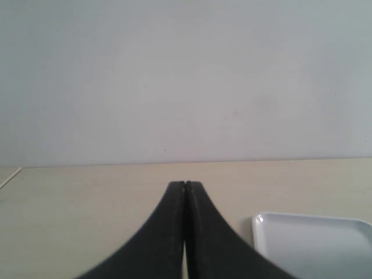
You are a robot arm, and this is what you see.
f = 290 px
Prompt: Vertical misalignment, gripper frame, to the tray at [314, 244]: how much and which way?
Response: 24.6 cm down

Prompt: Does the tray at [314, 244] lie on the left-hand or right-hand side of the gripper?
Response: Right

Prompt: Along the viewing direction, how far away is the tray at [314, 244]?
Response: Around 43.4 cm

